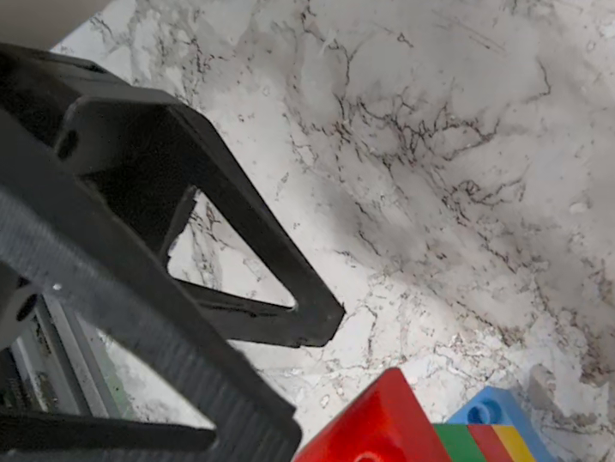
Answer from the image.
Prompt: Do you think pixel (321,448) or pixel (519,281) is closer to the camera?
Response: Pixel (321,448)

Prompt: Please report the distance between the lens and pixel (446,176). [mm] A rough figure will do.
Response: 243 mm

Prompt: Give me the range from the camera to pixel (433,379). [mm] A rough figure will do.
Response: 221 mm

Prompt: What distance separates pixel (433,379) from pixel (446,176)? [mm] A rough figure will do.
Response: 80 mm

Prompt: For this image, determine the depth of pixel (88,110). [mm] A rough figure will do.
Response: 139 mm

